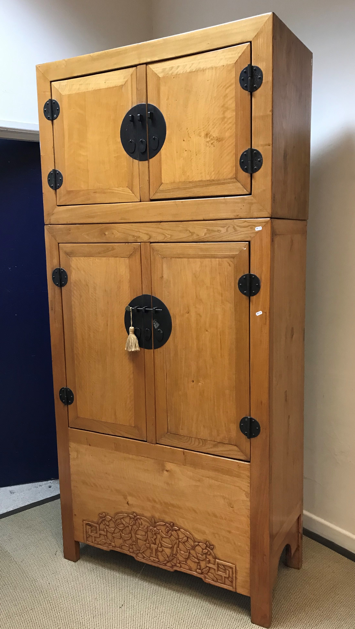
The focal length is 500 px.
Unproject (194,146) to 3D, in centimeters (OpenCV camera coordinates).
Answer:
(6, -56, 165)

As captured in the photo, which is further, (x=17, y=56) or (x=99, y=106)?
(x=17, y=56)

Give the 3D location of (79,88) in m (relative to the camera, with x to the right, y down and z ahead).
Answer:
(-0.36, -0.83, 1.83)

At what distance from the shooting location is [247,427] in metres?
1.68

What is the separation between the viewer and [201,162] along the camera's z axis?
1646 mm

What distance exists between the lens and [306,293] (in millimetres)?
2154

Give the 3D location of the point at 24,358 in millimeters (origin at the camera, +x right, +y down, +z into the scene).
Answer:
(-818, 233, 2658)

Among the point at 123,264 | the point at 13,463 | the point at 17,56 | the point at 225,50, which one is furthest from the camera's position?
the point at 13,463

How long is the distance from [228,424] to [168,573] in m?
0.79

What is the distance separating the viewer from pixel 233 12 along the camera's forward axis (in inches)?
88.8

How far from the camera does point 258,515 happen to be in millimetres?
1705

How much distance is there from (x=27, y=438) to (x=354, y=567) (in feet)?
5.67

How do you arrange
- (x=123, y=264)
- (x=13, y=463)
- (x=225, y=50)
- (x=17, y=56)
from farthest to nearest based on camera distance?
1. (x=13, y=463)
2. (x=17, y=56)
3. (x=123, y=264)
4. (x=225, y=50)

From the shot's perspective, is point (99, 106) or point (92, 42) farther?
point (92, 42)

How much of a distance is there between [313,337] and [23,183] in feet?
5.34

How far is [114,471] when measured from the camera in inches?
78.5

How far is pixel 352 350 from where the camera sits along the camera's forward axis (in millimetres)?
2021

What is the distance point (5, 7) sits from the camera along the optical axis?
2.21m

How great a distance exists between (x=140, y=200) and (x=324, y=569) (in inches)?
64.9

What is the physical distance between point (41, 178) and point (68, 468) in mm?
1479

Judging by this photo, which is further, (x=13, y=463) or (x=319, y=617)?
(x=13, y=463)

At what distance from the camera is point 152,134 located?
1718 mm

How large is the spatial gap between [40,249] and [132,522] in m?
1.45
